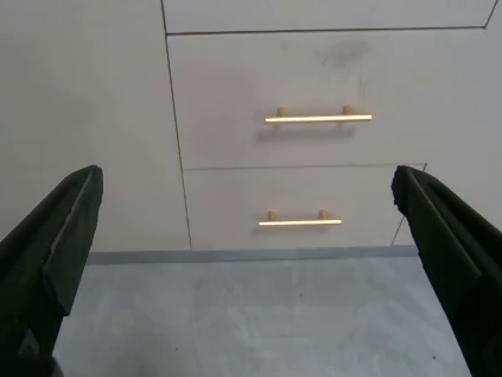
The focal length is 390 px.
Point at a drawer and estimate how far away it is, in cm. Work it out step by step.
Location: (214, 0)
Endpoints: (164, 2), (495, 2)
Size in the image = 495 − 164 = 331 px
True size ≈ 39.3 cm
Distance = focal length × true size / size in the image = 390 × 39.3 / 331 = 46.3 cm
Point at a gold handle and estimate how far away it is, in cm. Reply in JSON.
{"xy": [348, 115], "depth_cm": 54.5}
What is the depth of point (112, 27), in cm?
45.0
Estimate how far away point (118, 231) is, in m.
0.693
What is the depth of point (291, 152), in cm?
59.5
